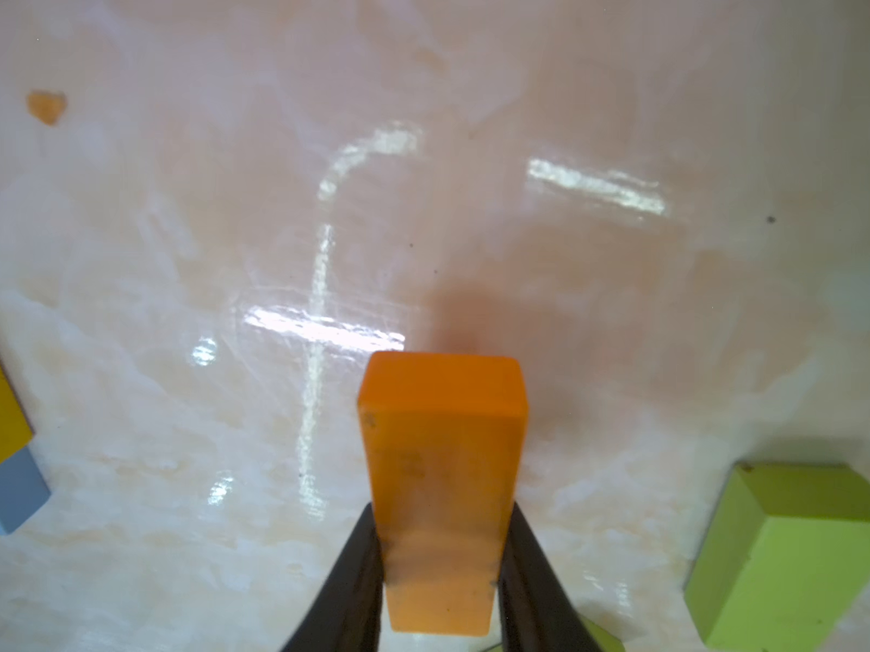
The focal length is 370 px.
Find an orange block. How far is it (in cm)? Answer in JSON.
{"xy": [442, 408], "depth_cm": 5.9}
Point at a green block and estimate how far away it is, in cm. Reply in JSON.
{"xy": [805, 528], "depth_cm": 9.0}
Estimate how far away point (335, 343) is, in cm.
9.8
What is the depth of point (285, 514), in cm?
13.3
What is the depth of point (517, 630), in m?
0.071
